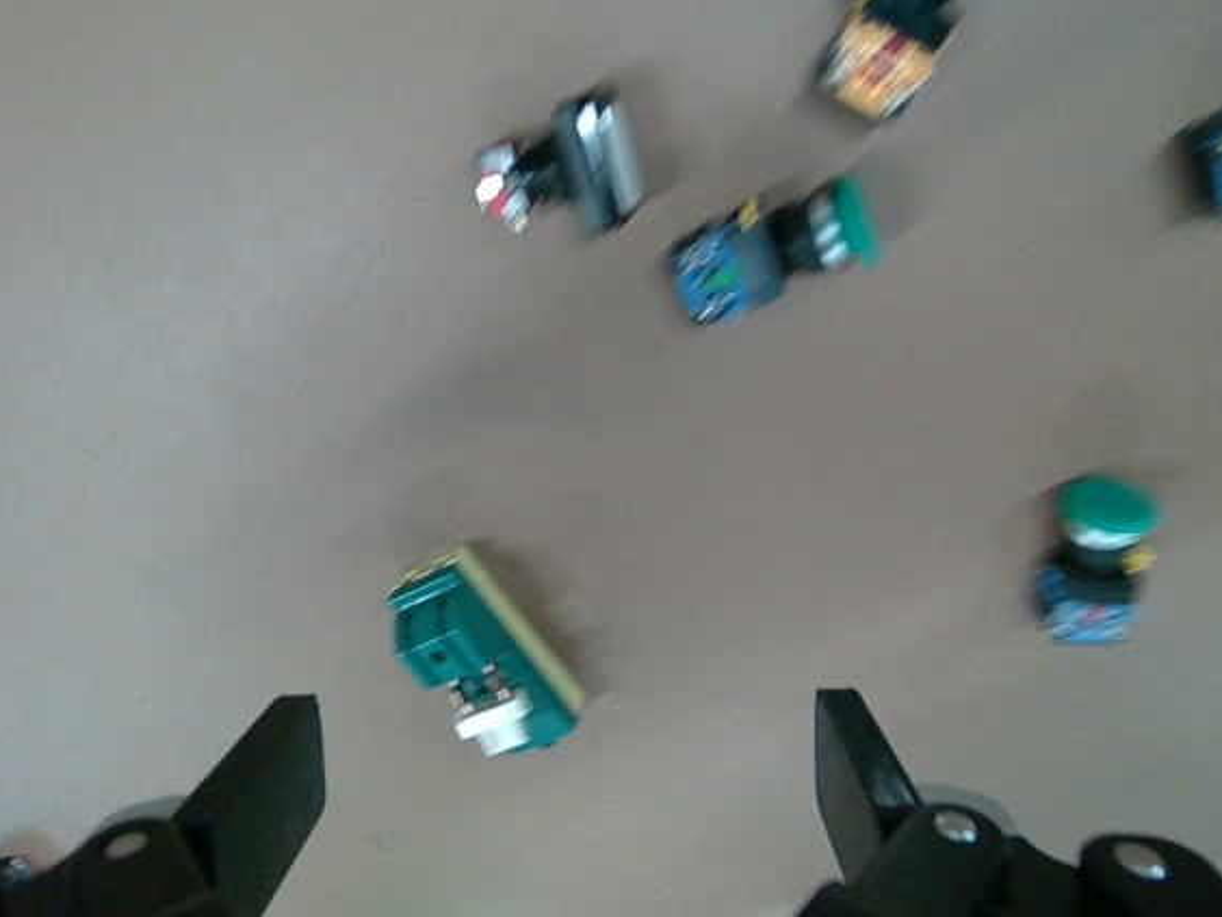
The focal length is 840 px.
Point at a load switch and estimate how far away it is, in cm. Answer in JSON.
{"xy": [482, 653], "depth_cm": 41.7}
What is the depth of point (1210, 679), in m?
0.431
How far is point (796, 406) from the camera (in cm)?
38.5
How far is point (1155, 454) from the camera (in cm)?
37.8
